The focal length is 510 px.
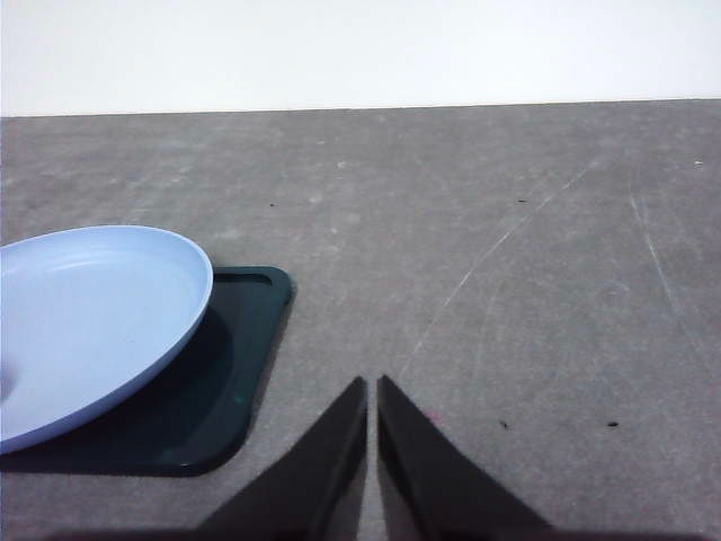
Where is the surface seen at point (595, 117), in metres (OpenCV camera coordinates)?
(0.280, -0.188, 0.637)

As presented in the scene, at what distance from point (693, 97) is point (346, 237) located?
552mm

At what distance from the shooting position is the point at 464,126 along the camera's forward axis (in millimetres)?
627

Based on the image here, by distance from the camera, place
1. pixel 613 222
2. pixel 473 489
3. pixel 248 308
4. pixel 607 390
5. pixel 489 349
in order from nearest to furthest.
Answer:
1. pixel 473 489
2. pixel 607 390
3. pixel 489 349
4. pixel 248 308
5. pixel 613 222

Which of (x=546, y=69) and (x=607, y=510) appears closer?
(x=607, y=510)

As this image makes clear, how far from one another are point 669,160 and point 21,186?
2.176 feet

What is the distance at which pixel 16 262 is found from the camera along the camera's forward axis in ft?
1.168

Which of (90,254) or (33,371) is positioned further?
(90,254)

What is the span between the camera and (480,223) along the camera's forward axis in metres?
0.428

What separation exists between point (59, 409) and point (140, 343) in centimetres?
5.4

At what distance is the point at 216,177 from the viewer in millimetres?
528

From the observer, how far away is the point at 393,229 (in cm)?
42.6

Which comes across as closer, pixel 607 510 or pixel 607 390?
pixel 607 510

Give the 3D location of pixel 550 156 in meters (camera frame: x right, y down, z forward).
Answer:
(0.191, -0.120, 0.542)

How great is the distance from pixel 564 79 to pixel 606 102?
0.222 ft

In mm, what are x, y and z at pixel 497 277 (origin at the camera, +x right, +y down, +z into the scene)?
(91, 6, 363)

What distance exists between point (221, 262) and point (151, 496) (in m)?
0.195

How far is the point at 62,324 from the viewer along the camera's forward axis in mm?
321

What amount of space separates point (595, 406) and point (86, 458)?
254 mm

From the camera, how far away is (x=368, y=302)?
0.345m

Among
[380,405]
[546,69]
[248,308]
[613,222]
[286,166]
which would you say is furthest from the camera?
[546,69]

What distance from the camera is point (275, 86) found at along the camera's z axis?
2.280 ft

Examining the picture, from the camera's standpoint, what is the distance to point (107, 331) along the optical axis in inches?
12.35
